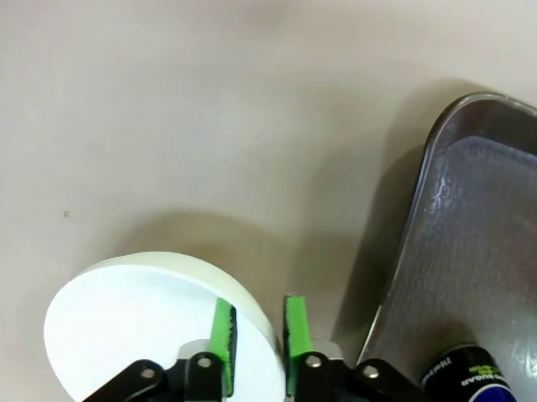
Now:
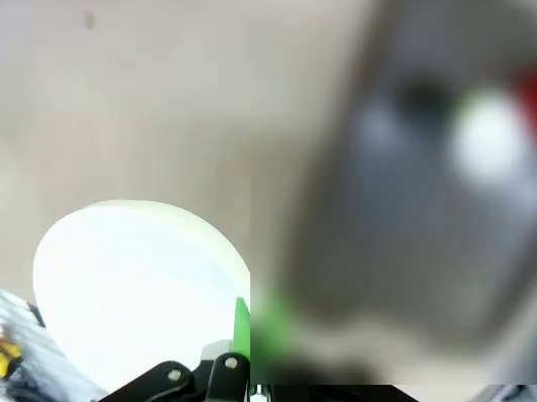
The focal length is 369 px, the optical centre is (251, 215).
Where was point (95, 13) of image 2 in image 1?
out of view
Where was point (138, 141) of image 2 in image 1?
out of view
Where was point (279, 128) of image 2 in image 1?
out of view
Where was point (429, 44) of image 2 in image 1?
[460, 296]
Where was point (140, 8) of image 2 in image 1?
[32, 278]
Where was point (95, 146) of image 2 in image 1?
out of view
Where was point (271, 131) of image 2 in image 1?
out of view
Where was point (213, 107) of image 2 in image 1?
hidden
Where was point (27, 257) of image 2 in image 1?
out of view
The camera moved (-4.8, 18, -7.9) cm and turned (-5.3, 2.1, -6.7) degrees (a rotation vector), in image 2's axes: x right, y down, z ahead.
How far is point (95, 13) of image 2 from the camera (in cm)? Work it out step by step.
Match in image 1: out of view, so can't triangulate
Depth by eye ≈ 27.2 cm
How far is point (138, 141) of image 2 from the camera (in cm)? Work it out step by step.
Match in image 1: out of view, so can't triangulate
Depth by eye ≈ 31.9 cm
